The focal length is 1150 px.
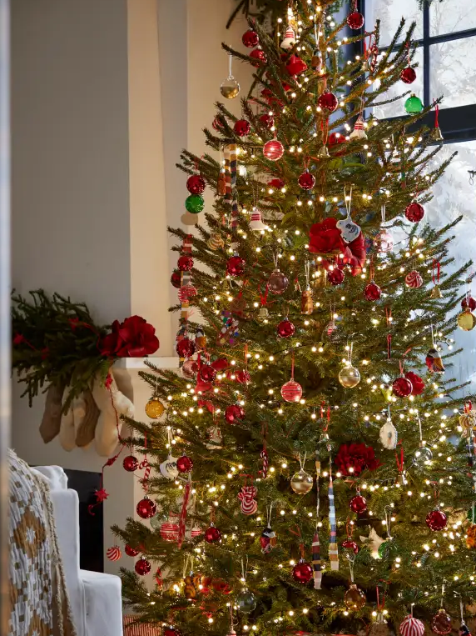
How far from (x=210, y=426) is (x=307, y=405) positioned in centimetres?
37

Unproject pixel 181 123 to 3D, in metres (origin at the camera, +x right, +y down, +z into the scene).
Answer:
(-0.24, -0.83, 4.95)

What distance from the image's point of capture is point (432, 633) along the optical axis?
162 inches

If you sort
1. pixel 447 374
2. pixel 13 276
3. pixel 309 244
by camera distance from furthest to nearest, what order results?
pixel 13 276 → pixel 447 374 → pixel 309 244

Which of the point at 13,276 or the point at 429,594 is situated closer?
the point at 429,594

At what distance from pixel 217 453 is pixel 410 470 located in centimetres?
62

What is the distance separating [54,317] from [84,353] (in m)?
0.29

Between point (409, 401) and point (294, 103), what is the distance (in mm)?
1014

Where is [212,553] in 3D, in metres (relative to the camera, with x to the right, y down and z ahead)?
(-0.08, 0.74, 3.59)

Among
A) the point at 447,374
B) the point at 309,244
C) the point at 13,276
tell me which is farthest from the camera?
the point at 13,276

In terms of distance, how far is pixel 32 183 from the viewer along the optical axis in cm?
550

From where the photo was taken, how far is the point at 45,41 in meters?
5.43

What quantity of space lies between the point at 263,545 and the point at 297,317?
70 cm

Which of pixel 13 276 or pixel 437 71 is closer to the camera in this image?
pixel 437 71

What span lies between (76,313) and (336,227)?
202 centimetres

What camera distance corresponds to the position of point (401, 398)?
3654 mm

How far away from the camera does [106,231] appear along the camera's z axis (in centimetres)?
508

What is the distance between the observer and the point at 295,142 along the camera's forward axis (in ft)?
12.0

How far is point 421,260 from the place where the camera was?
12.1ft

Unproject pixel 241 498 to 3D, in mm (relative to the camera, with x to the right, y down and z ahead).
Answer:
(11, 541, 3440)

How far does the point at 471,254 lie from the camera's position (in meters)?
4.50

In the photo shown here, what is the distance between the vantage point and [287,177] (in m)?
3.63

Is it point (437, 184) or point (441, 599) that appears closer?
point (441, 599)
